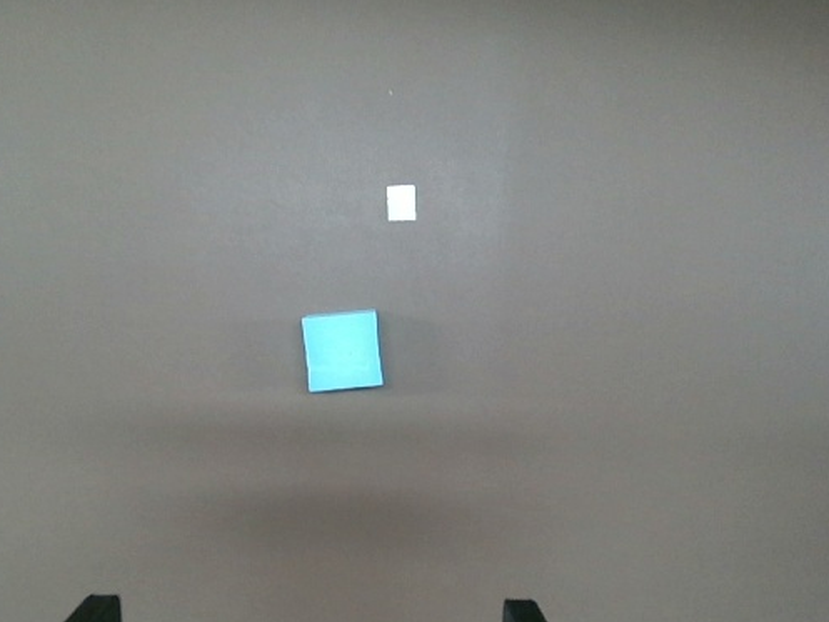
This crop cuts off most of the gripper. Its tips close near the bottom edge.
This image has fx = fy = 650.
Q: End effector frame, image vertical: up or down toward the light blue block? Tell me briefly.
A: Move up in the image.
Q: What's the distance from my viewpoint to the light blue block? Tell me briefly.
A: It's 21.7 inches away.
